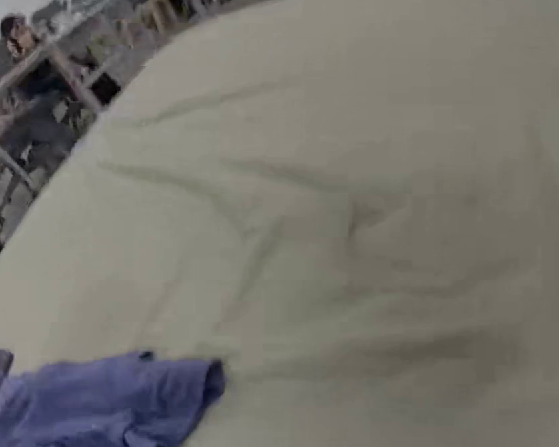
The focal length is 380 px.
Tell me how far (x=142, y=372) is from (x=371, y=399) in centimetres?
21.1

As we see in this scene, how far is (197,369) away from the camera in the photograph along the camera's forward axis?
31.1 cm

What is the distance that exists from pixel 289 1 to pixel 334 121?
0.847m

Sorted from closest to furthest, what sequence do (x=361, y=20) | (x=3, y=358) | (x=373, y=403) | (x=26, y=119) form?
(x=373, y=403) < (x=3, y=358) < (x=361, y=20) < (x=26, y=119)

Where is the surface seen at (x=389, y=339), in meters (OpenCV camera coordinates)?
(0.092, 0.090, 0.295)

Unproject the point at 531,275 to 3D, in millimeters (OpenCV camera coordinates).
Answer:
(222, 30, 289)

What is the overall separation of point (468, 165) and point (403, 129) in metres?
0.105

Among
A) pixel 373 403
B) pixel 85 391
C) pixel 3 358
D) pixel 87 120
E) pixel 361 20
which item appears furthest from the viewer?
pixel 87 120

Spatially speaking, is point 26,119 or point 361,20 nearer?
point 361,20

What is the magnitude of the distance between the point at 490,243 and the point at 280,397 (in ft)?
0.775

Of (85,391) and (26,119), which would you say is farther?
(26,119)

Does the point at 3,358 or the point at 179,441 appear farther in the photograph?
the point at 3,358

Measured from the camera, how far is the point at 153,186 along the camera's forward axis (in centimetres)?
58.6

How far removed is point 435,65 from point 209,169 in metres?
0.399

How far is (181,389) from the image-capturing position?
0.306m

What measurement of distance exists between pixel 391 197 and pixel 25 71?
1671 millimetres

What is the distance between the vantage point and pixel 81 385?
1.082ft

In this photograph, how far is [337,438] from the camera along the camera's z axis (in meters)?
0.248

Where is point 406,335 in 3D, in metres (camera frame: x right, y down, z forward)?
(0.106, 0.086, 0.291)

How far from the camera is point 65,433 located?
11.75 inches

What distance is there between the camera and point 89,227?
1.928 ft

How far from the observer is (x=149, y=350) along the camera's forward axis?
361mm

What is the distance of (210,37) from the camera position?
45.07 inches
